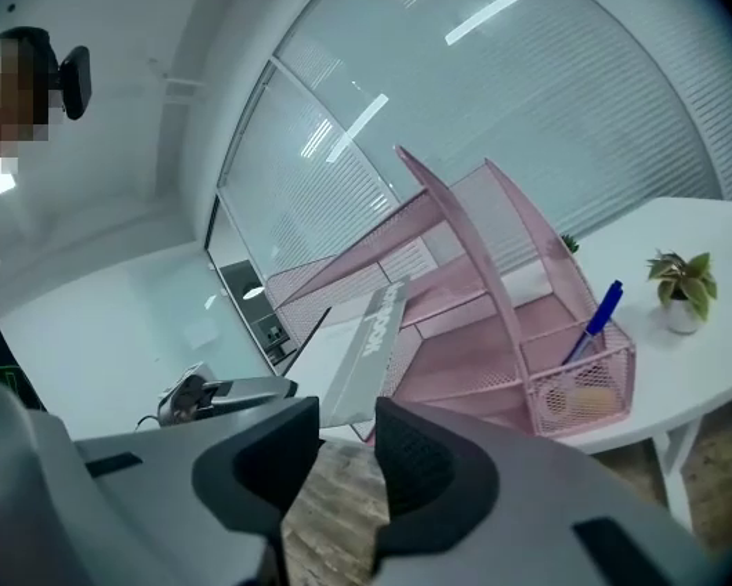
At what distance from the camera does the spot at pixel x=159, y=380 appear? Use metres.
1.28 meters.

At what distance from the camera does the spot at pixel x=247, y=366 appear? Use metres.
1.82 meters.

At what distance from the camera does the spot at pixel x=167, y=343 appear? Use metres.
1.44 meters.

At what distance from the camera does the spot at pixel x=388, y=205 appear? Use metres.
0.77 meters.

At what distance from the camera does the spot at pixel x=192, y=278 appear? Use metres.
1.77 meters.

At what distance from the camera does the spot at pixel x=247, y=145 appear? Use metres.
1.07 meters.

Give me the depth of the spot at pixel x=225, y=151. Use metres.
1.13 meters.

